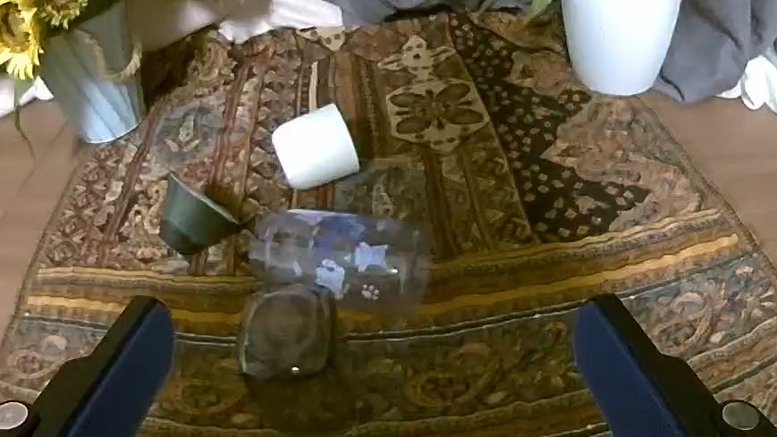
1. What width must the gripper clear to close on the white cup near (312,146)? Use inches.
about 2.6 in
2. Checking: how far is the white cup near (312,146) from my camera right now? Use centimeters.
about 48.2 cm
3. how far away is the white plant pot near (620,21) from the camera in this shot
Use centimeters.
about 49.9 cm
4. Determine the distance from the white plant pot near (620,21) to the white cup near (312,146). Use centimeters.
about 32.6 cm
